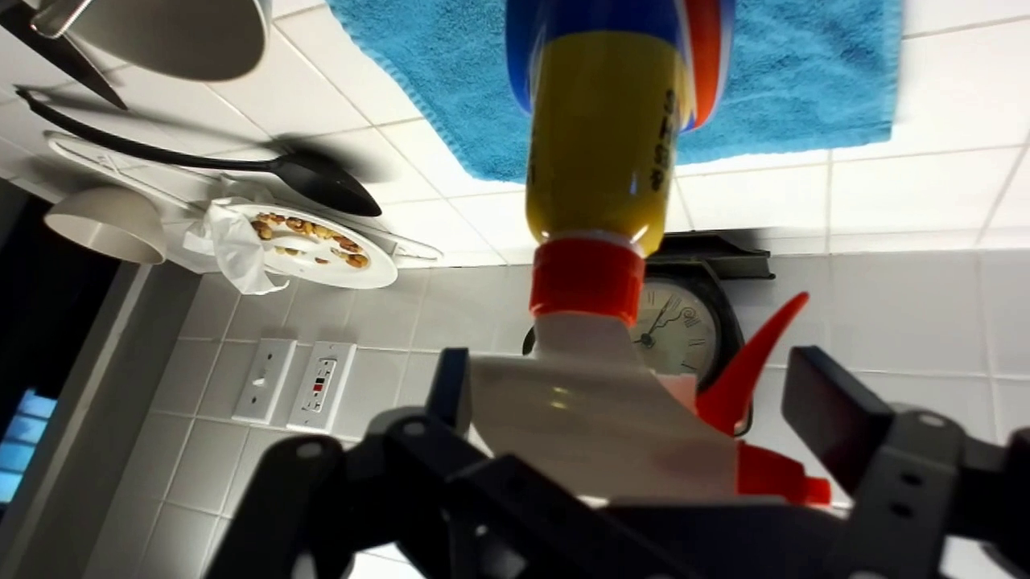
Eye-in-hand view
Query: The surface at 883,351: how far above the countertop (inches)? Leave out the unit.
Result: 3.6
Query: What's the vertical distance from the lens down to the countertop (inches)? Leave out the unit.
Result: 11.2
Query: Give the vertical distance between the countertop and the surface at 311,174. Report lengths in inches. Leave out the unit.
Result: 0.9
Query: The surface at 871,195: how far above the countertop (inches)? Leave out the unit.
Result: 0.0
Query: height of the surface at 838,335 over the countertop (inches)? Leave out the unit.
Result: 3.1
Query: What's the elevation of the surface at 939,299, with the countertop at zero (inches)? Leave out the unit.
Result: 1.7
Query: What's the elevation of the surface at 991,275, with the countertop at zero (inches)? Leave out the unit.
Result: 0.8
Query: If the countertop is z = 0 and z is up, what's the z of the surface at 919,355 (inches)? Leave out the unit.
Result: 3.7
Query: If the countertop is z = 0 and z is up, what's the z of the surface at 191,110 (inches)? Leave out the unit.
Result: 0.0
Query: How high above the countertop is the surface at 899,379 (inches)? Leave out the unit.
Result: 4.5
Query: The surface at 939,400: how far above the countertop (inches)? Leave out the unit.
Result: 5.1
